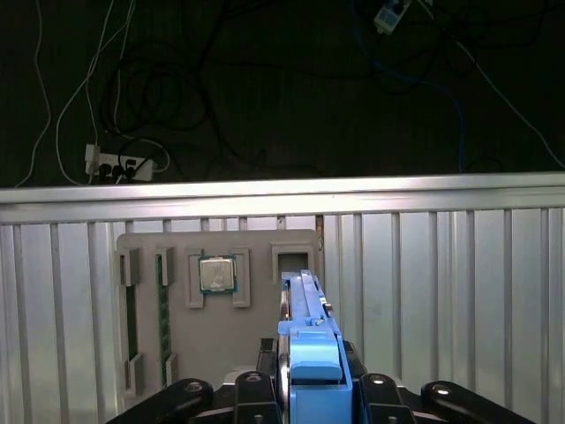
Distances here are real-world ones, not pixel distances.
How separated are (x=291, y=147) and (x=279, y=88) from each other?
0.655ft

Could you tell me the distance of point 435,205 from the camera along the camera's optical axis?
0.365 meters

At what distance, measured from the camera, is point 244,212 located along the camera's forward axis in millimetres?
365

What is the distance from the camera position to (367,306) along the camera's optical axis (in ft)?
1.211

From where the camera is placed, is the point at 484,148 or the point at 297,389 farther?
the point at 484,148

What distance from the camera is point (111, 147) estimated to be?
118.4 cm

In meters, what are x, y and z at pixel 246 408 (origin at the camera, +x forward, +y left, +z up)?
(0.093, 0.010, -0.051)

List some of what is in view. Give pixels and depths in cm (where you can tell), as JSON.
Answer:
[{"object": "processor", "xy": [216, 274], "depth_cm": 34.6}, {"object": "grey parts tray", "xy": [256, 340]}, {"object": "disk", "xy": [302, 304], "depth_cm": 17.2}]

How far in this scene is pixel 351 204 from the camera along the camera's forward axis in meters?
0.365

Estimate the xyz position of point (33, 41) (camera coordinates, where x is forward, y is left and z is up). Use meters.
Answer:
(1.189, 0.855, 0.600)

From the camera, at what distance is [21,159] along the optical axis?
1.194 m

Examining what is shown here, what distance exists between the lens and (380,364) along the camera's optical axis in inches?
14.60

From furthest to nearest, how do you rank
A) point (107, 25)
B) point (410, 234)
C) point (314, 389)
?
point (107, 25) > point (410, 234) > point (314, 389)

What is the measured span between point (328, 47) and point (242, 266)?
3.422 ft

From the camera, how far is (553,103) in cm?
119.6

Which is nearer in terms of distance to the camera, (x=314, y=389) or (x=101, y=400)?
(x=314, y=389)

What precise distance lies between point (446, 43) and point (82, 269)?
4.224 feet

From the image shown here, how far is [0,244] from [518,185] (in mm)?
548
